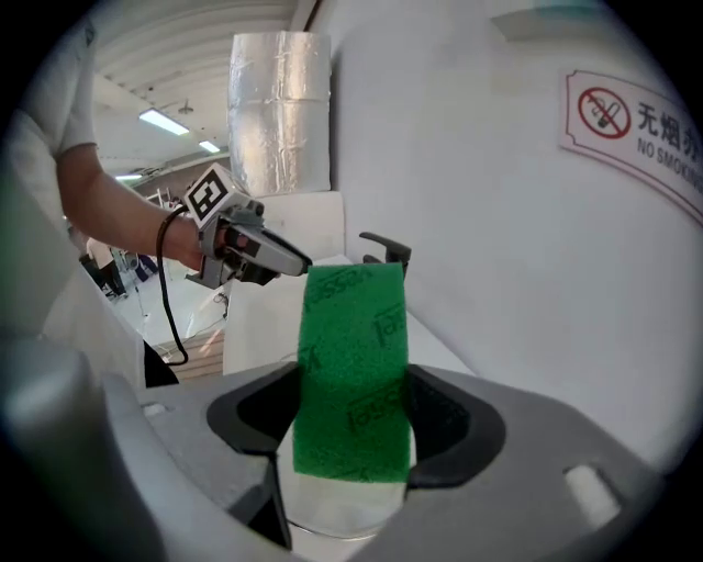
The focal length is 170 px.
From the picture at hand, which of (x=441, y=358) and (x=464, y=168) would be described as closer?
(x=464, y=168)

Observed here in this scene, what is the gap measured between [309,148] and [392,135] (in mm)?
352

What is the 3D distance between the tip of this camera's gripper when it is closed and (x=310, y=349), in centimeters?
2.4

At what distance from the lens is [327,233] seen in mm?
624

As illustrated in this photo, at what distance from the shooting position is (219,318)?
1.593 meters

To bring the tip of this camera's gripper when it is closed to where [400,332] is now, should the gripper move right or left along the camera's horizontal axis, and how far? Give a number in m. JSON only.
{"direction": "right", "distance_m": 0.038}

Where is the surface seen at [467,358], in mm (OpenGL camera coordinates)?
(219, -148, -265)

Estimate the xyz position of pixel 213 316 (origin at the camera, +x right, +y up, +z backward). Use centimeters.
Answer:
(-165.3, -42.0, -160.8)

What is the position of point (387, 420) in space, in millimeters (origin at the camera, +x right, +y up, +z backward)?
(22, -91, -88)

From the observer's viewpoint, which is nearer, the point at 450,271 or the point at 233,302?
the point at 450,271

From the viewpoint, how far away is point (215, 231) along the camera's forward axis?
0.162 metres

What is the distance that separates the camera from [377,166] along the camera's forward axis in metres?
0.393

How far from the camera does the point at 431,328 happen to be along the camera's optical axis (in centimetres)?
34.5

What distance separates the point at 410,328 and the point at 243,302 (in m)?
0.444

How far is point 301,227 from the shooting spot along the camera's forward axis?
57.4 centimetres

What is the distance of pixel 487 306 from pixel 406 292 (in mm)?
196

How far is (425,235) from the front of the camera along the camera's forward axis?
322 millimetres

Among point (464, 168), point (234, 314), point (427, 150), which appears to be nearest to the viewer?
point (464, 168)

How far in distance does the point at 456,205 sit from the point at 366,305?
25.7cm

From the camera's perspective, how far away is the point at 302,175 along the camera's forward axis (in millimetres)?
548

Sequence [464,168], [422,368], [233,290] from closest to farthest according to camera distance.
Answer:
[422,368], [464,168], [233,290]

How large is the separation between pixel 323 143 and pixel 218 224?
575 millimetres

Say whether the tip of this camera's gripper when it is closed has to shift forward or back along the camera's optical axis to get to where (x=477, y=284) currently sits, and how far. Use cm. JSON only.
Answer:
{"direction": "forward", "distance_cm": 13.3}

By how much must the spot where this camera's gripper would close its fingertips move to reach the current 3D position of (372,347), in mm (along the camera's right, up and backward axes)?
(20, 8, 0)

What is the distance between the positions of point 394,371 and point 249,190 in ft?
2.265

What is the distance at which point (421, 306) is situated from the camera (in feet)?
1.215

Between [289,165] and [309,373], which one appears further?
[289,165]
